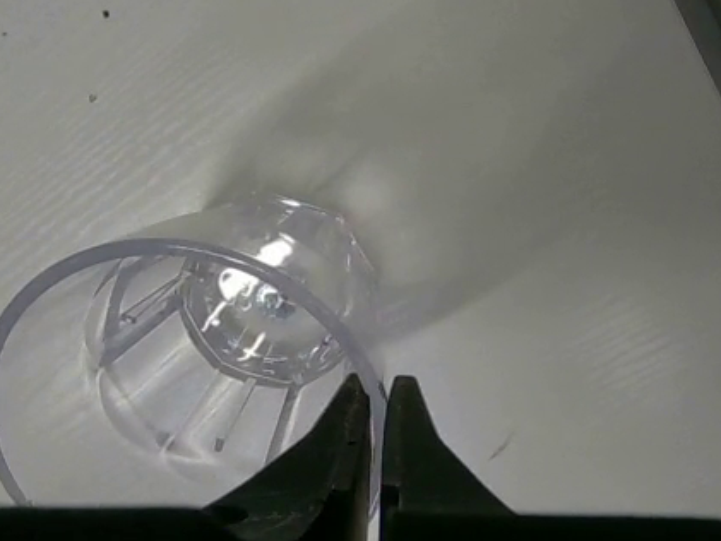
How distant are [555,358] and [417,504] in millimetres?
154

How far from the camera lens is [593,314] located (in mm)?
214

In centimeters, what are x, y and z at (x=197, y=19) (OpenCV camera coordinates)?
(-4.6, -7.2, 19.9)

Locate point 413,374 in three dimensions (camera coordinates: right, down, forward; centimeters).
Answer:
(1.8, 3.5, 22.5)

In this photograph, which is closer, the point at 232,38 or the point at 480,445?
the point at 232,38

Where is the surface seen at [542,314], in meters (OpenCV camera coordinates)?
(0.059, 0.014, 0.215)

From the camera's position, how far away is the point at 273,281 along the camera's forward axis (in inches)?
8.28

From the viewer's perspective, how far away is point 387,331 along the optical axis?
0.22 metres

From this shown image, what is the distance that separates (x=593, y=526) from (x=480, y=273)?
184 mm

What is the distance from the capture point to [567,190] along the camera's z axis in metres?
0.20

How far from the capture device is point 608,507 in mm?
233

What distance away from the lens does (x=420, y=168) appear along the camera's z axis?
8.10 inches

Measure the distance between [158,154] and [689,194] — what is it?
16.3cm

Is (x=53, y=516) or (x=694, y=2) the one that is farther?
(x=694, y=2)

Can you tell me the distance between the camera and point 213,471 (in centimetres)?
23.3

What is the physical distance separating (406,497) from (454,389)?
0.15m

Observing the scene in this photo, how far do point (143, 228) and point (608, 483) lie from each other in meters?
0.18

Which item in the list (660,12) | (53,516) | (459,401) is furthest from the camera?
(459,401)

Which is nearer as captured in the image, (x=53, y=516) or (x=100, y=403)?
(x=53, y=516)

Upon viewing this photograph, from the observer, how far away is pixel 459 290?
0.707ft

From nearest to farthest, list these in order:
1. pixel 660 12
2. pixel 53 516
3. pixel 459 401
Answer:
pixel 53 516 → pixel 660 12 → pixel 459 401

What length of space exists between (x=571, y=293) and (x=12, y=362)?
190 mm

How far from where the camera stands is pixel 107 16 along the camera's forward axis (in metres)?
0.20
